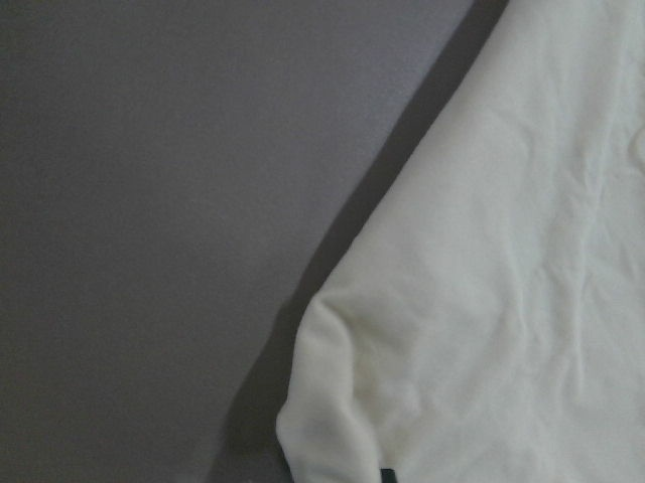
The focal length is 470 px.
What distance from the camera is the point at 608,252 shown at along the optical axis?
0.20 metres

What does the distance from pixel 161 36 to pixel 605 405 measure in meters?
0.22

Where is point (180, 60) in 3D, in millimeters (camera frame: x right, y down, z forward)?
(-41, -53, 135)

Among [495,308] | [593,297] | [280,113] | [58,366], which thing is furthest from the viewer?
[593,297]

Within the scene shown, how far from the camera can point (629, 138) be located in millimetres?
200

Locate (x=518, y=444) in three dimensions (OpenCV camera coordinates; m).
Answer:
(0.072, 0.074, 0.172)

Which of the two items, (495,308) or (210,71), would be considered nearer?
(210,71)

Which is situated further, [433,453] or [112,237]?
[433,453]

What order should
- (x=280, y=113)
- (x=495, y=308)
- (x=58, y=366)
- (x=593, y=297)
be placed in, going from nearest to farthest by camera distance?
1. (x=58, y=366)
2. (x=280, y=113)
3. (x=495, y=308)
4. (x=593, y=297)

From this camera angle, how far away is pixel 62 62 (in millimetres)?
123

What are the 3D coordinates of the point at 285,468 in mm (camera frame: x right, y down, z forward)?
(-12, 71, 147)

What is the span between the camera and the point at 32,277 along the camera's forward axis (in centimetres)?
12.1

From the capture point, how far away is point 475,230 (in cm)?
16.4

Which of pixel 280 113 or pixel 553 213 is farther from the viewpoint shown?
pixel 553 213

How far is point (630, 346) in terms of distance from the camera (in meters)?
0.20

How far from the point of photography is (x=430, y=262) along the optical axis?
0.500 ft

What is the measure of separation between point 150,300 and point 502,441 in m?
0.13

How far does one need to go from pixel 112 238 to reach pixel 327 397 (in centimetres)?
7.5

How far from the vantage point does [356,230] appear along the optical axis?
0.16 metres

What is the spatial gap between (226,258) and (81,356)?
1.84 inches

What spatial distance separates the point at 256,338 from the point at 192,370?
2.0 cm

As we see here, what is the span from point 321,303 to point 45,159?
85 millimetres

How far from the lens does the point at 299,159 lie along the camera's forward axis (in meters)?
0.15
